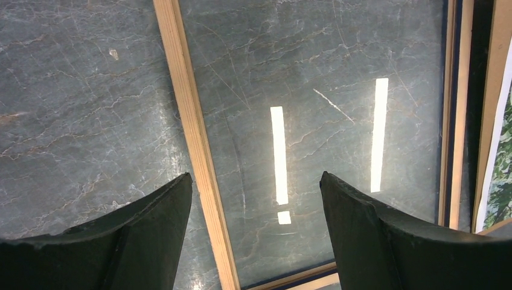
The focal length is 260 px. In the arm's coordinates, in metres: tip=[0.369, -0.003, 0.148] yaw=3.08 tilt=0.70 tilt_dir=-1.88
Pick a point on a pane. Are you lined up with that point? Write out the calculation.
Pane: at (297, 60)
Where the gripper would land, going straight down: (231, 137)
Error right in the image ~ 0.072 m
Error up in the image ~ 0.081 m
Image right, in the arm's axes = (cos(yaw), sin(yaw)) = (cos(3.08), sin(3.08)) = (-0.998, 0.062)
Image up, in the arm's axes = (-sin(yaw), cos(yaw)) = (-0.062, -0.998)
Move = error right * image right + error up * image up = 0.072 * (-0.998, 0.062) + 0.081 * (-0.062, -0.998) = (-0.077, -0.076) m
Target = tip + move = (0.369, -0.003) + (-0.077, -0.076) = (0.292, -0.079) m
Distance to move = sqrt((-0.077)**2 + (-0.076)**2) = 0.108 m
Lined up (within 0.02 m)? 0.108 >= 0.02, so no
